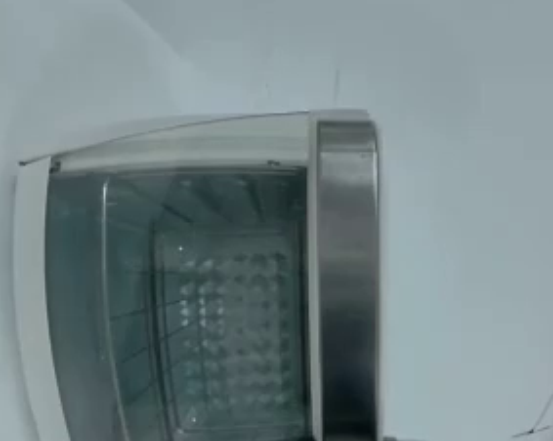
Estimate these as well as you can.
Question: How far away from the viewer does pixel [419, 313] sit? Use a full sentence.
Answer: Pixel [419, 313] appears at a camera distance of 681 mm.

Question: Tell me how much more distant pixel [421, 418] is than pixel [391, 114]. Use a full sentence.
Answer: Measured from the camera, pixel [421, 418] sits behind pixel [391, 114] by 177 mm.

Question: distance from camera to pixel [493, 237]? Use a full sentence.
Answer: Along the camera's viewing axis, pixel [493, 237] is 636 mm out.

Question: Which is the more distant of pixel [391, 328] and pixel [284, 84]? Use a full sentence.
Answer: Of pixel [391, 328] and pixel [284, 84], the one with the larger depth is pixel [391, 328].

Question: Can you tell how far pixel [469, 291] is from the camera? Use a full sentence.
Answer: Measured from the camera, pixel [469, 291] is 667 mm away.

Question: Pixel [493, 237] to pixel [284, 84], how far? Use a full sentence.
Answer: Measured in 3D, the distance from pixel [493, 237] to pixel [284, 84] is 614 mm.

